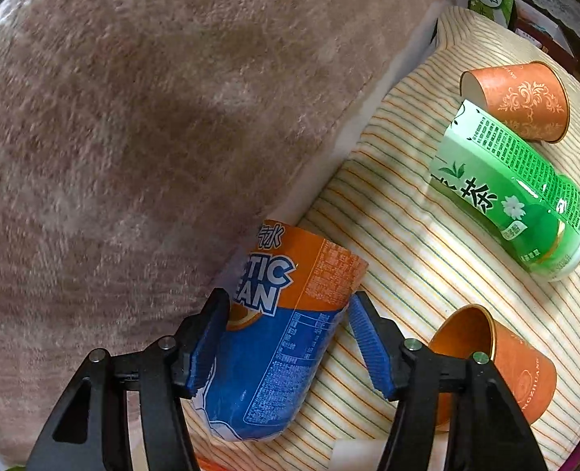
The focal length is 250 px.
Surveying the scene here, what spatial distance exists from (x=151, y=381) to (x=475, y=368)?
105 mm

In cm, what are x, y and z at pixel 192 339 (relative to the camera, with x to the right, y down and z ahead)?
(-3.5, 3.8, 7.9)

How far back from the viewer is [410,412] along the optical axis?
4.8cm

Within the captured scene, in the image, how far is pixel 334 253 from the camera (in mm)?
115

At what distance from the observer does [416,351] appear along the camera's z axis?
0.236ft

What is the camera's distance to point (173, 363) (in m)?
0.069

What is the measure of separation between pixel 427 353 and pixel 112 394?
0.106 meters

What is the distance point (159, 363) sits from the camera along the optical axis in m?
0.064

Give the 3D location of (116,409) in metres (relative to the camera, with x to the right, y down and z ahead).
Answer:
(-0.054, 0.055, 0.049)

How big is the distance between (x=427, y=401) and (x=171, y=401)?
0.232 ft

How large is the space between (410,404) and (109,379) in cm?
9.2

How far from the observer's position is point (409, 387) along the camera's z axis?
0.058 meters

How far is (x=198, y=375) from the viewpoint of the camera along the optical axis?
2.74 inches

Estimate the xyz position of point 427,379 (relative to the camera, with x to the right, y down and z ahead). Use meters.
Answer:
(0.043, 0.044, 0.058)

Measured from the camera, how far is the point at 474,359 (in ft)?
0.207

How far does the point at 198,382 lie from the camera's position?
0.069 meters
